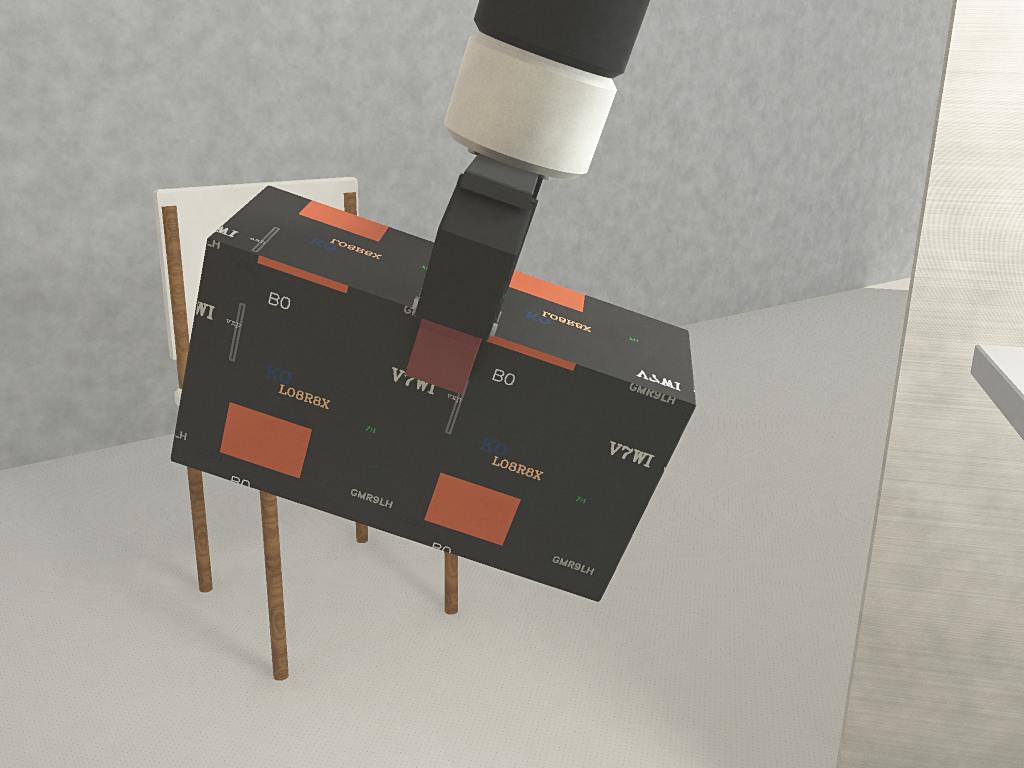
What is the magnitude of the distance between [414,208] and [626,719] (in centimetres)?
199.6

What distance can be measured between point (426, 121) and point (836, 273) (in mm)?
2525

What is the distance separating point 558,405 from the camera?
35.6 cm

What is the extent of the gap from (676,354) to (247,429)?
0.17 meters

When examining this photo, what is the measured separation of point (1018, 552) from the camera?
1.17m

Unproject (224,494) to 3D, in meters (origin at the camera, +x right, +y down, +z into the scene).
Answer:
(-0.752, 0.289, 2.518)

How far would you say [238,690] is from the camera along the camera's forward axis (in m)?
1.75

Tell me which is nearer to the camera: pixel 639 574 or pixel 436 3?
pixel 639 574

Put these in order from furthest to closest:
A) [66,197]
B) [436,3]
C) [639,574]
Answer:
[436,3] > [66,197] > [639,574]

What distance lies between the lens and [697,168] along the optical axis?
398.8 cm

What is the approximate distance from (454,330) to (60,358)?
2630 millimetres

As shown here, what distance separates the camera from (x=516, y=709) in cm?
170.8

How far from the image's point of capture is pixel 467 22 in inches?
123.93

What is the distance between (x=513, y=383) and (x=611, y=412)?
0.04m

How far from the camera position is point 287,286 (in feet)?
1.14

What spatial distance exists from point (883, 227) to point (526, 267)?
232.8cm

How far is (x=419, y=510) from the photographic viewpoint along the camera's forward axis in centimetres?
38.7

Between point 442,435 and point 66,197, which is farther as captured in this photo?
point 66,197

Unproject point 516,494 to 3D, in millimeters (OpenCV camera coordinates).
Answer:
(2, 43, 378)

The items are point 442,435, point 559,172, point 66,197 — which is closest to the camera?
point 559,172

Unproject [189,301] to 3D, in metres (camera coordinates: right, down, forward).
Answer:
(-0.630, -0.161, 1.881)

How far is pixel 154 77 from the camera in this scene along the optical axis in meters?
2.61
